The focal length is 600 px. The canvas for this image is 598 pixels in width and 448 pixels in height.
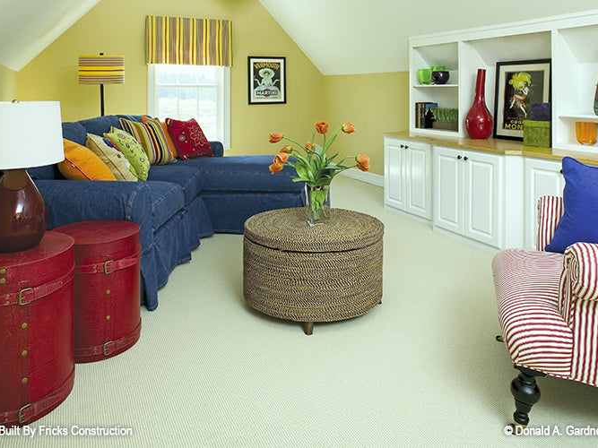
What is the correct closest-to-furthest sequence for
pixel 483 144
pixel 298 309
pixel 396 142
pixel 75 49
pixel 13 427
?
1. pixel 13 427
2. pixel 298 309
3. pixel 483 144
4. pixel 396 142
5. pixel 75 49

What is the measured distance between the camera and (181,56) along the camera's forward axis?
7.20 metres

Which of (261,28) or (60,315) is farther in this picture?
(261,28)

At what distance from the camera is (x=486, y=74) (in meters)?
4.96

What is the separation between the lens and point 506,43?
15.1ft

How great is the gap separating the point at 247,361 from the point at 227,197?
2313 mm

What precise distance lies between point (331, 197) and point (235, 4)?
9.75ft

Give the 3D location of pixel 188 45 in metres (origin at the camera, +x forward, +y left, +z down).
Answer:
(7.22, 1.34, -2.17)

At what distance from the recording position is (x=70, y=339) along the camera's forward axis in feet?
7.20

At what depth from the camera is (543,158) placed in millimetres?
3705

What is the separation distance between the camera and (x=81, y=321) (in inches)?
96.1

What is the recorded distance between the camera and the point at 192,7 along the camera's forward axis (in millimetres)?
7232

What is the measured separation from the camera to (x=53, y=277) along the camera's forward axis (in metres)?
2.06

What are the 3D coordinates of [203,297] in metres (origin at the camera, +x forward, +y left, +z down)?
(3.28, 0.53, 0.41)

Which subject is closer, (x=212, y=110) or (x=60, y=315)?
(x=60, y=315)

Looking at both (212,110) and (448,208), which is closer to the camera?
(448,208)

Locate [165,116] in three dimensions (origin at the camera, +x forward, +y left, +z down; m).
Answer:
(7.39, 1.66, -1.34)

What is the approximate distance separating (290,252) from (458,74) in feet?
10.0

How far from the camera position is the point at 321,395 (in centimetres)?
222

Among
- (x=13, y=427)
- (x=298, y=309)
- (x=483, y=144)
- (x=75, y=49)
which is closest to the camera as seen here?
(x=13, y=427)

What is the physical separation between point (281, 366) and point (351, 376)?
0.29 metres

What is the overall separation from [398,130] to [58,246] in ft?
16.8

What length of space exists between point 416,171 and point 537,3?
1710mm
